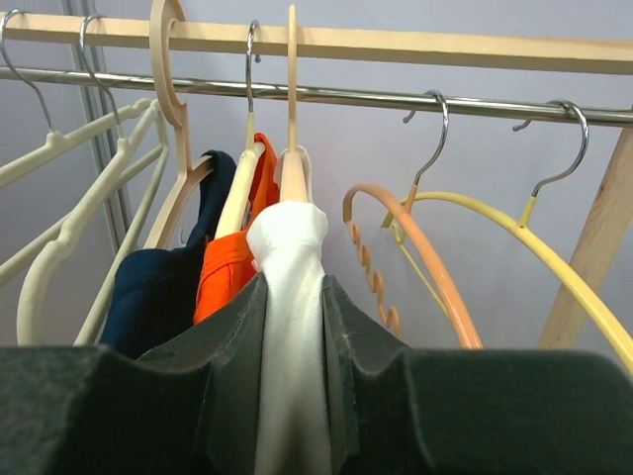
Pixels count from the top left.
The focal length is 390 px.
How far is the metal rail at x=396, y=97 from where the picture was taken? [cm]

23.2 centimetres

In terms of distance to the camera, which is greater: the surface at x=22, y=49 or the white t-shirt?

the surface at x=22, y=49

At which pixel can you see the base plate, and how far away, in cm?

not in frame

